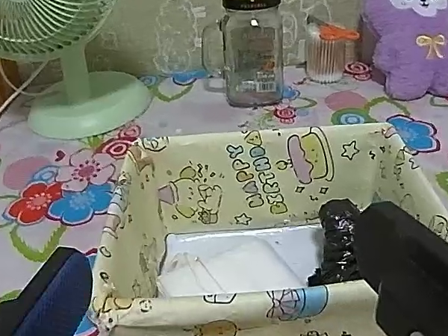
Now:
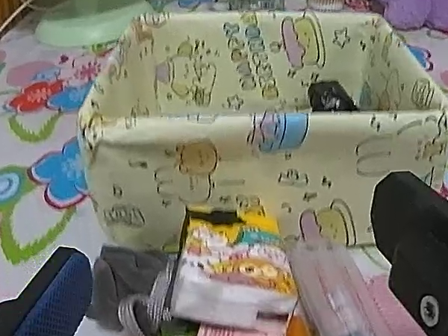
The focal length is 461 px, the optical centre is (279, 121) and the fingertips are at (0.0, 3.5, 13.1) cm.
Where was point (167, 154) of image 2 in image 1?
[186, 330]
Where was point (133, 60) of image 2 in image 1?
[135, 195]
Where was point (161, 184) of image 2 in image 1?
out of view
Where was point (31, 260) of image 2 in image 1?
out of view
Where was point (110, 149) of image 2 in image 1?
[128, 329]
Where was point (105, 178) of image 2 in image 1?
out of view
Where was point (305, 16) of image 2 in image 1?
[311, 130]
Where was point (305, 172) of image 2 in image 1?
[324, 331]
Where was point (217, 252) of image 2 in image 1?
out of view
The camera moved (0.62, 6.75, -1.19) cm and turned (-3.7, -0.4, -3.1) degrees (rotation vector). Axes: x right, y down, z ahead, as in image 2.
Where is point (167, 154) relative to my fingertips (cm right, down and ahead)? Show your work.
Match in image 1: (186, 330)
Lens distortion: too large to triangulate
Depth by eye ≈ 21.8 cm
Right of the camera = (x − centre x) × depth ÷ focal length = (167 − 279) × 21.8 ÷ 461 = -5.3 cm
Down from the camera = (y − centre y) × depth ÷ focal length = (154 − 121) × 21.8 ÷ 461 = 1.6 cm
From the fingertips = (right, down, depth) − fingertips = (-5.3, 1.6, 21.8) − (0.0, 3.5, 13.1) = (-5.3, -1.9, 8.7) cm
Between the fingers? no
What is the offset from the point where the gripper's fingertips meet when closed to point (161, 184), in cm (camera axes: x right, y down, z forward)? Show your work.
Match in image 1: out of view, so can't triangulate
Depth by eye ≈ 22.9 cm
Right of the camera ≈ -6.0 cm
Down from the camera ≈ 3.3 cm
From the fingertips = (right, down, depth) − fingertips = (-6.0, 3.3, 22.9) − (0.0, 3.5, 13.1) = (-6.0, -0.2, 9.8) cm
Between the fingers? no
